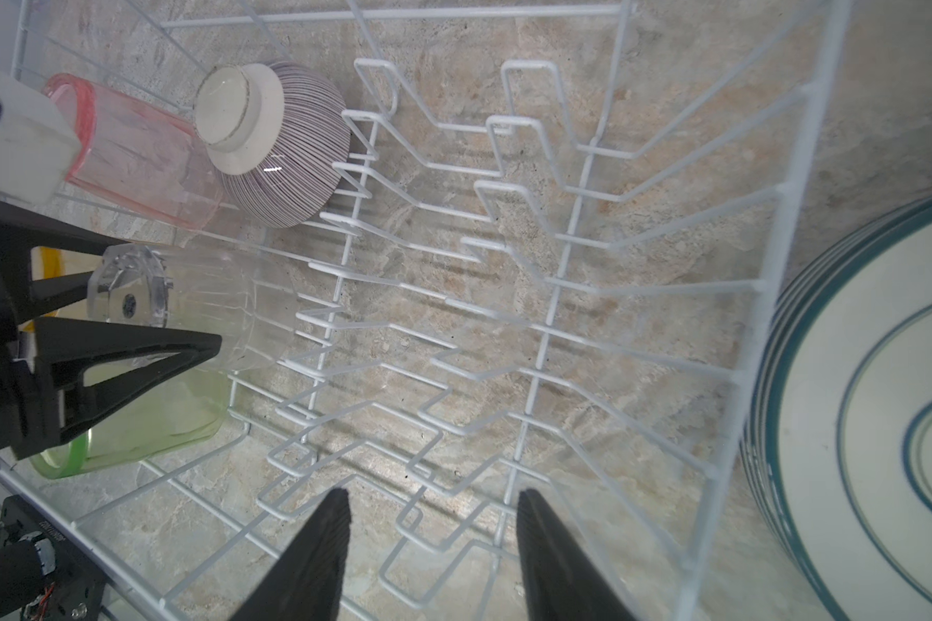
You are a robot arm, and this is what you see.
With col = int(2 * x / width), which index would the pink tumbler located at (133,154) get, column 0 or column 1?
column 0
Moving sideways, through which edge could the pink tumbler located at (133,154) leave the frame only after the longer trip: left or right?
right
